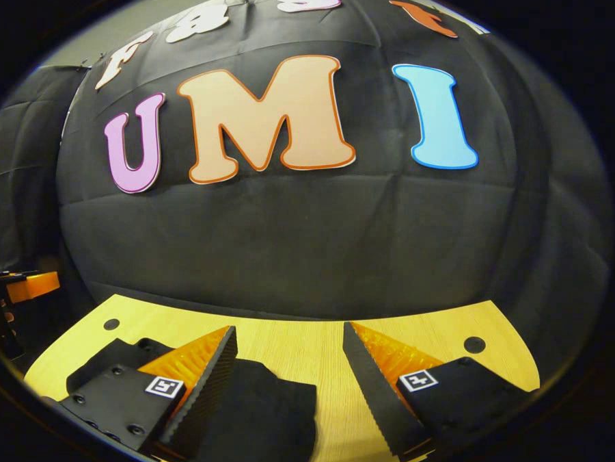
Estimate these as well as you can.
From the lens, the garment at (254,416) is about 203 mm away.
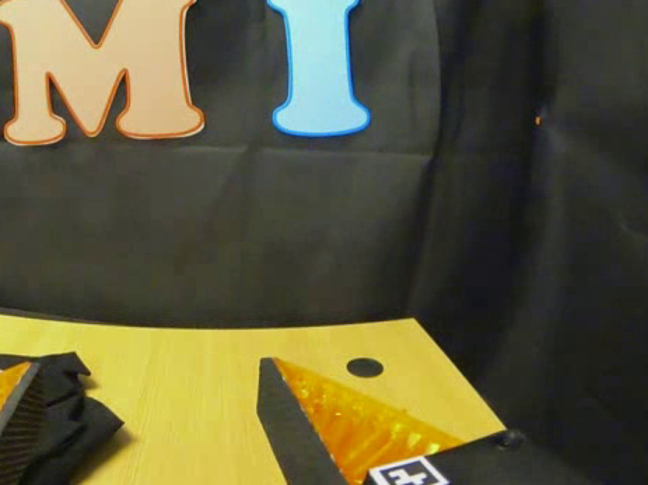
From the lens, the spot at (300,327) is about 818 mm away.
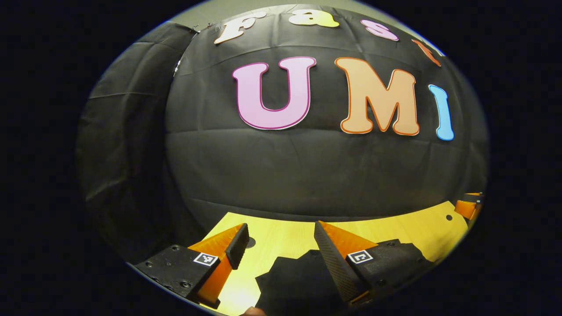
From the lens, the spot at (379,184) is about 394 mm away.
